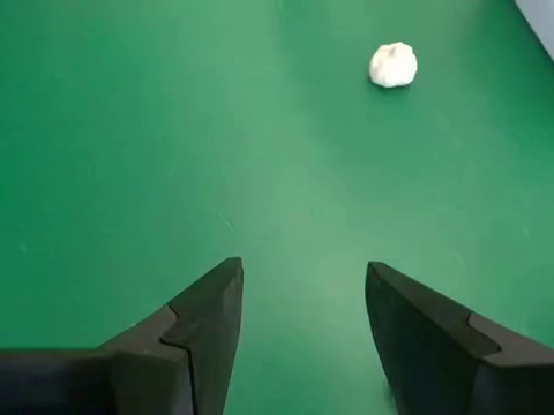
[INFO] left or right from the gripper to the white bulb near <392, 68>: right
[INFO] the white bulb near <392, 68> offset above or below gripper aim (wrist camera): 5.7 cm up
[INFO] camera-to-white bulb near <392, 68> distance: 27.6 cm
